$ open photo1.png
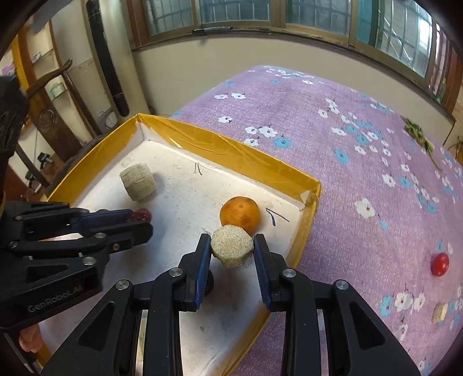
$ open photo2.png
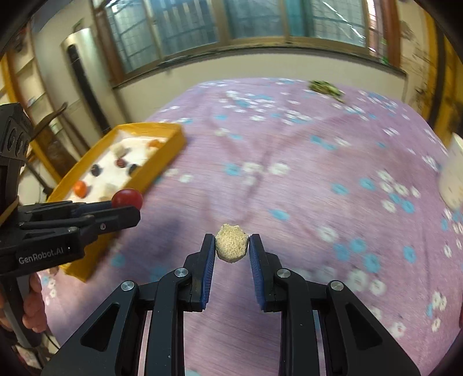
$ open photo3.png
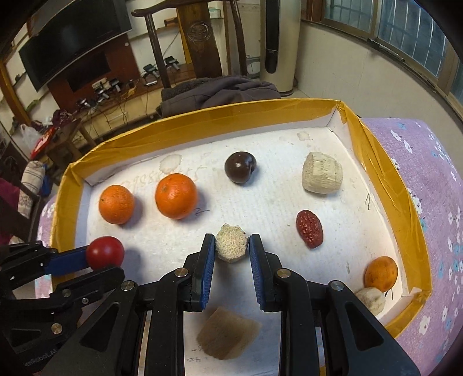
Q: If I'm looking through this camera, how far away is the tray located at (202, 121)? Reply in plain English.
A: That's 153 millimetres.
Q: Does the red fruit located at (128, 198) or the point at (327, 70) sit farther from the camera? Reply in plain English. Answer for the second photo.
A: The point at (327, 70) sits farther back.
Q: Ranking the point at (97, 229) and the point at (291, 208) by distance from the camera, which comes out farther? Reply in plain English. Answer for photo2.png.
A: The point at (291, 208) is more distant.
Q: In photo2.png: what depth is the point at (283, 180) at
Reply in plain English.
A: It's 221 millimetres away.
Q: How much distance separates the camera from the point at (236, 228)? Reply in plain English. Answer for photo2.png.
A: I'd say 119 millimetres.
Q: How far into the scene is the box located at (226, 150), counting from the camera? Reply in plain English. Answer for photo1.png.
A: That's 166 millimetres.
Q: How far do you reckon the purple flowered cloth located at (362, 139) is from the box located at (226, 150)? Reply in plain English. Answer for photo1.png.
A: It comes to 232 millimetres.
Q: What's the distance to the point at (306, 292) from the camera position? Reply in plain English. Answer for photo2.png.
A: Estimated at 63 millimetres.
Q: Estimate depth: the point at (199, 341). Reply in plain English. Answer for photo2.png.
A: Roughly 115 millimetres from the viewpoint.
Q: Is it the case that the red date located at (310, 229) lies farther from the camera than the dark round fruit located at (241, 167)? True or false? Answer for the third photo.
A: False
